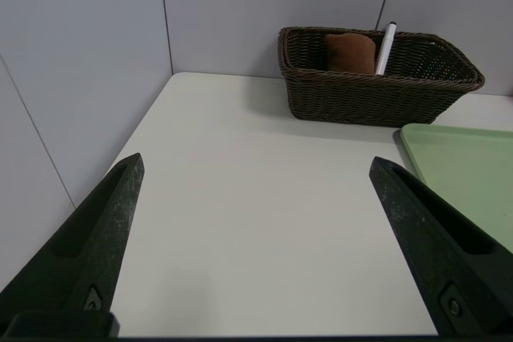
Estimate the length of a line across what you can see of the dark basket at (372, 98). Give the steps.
Physical size ≈ 28.1 cm
Edge pixels: (281, 72), (483, 84)
Apparent size = √((483 − 281)² + (84 − 72)²) = 202 px
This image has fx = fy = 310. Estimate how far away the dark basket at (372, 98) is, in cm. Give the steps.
Distance from the camera = focal length × physical size ÷ apparent size = 310 × 28.1 ÷ 202 = 43.1 cm
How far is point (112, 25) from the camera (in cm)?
41.6
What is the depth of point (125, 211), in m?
0.100
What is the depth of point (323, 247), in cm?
33.2
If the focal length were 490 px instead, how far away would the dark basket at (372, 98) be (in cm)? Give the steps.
Distance from the camera = focal length × physical size ÷ apparent size = 490 × 28.1 ÷ 202 = 68.2 cm
